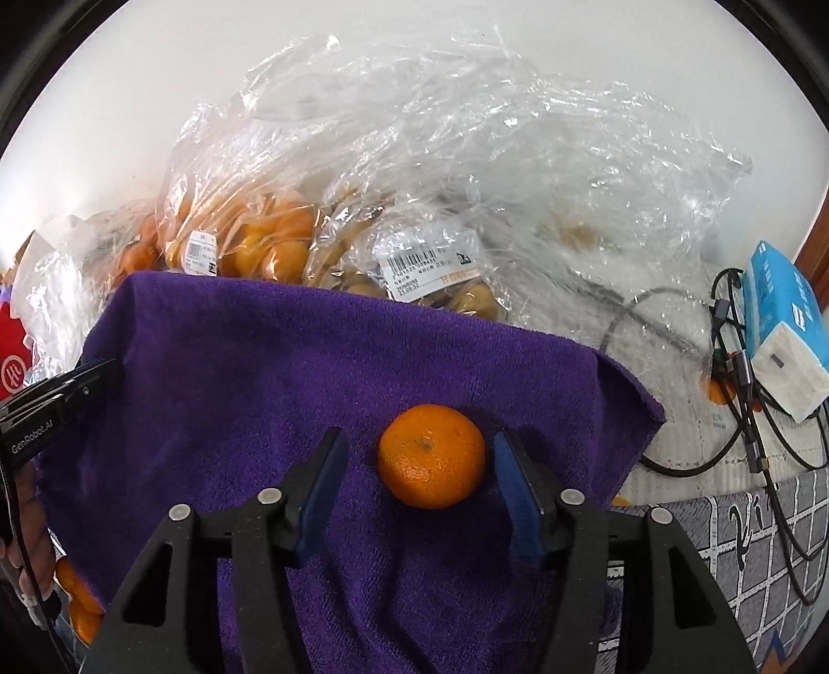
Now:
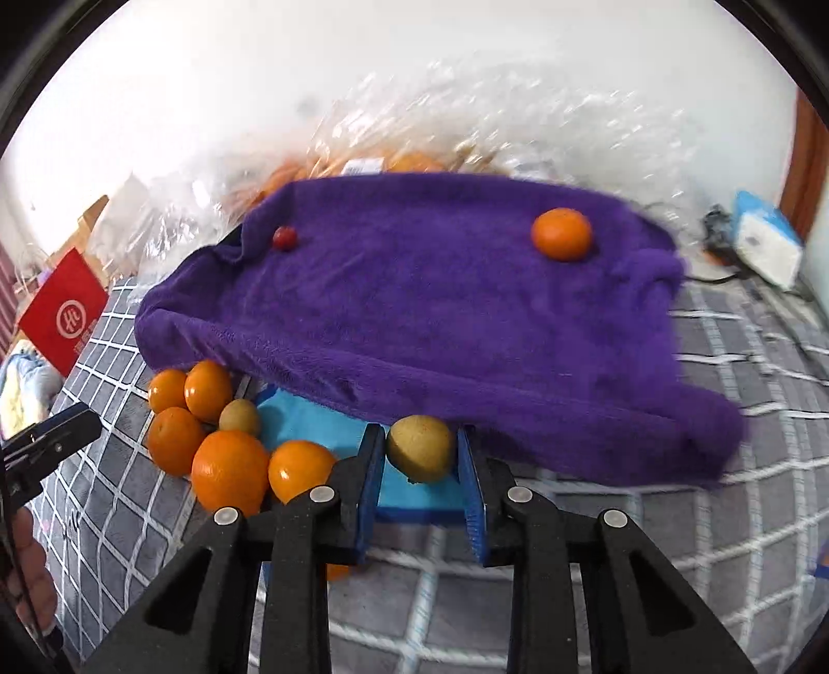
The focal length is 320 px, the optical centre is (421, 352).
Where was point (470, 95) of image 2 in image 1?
[353, 102]
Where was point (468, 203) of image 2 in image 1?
[309, 335]
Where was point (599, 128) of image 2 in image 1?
[568, 156]
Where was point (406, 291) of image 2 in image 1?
hidden
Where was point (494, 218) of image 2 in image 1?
[346, 367]
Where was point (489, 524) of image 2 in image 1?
on the gripper
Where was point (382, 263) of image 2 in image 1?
[192, 461]
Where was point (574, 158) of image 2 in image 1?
[515, 217]
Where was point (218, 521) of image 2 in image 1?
on the gripper
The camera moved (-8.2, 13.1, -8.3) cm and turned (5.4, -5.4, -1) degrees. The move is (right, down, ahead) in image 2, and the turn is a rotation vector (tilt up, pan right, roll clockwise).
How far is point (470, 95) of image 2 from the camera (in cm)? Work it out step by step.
Same point in image 1: (353, 102)
Lens distortion: too large to triangulate
Depth by eye ~ 26.6 cm
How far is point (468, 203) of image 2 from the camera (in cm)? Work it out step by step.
Same point in image 1: (309, 335)
Lens distortion: too large to triangulate
Depth by eye ~ 24.6 cm
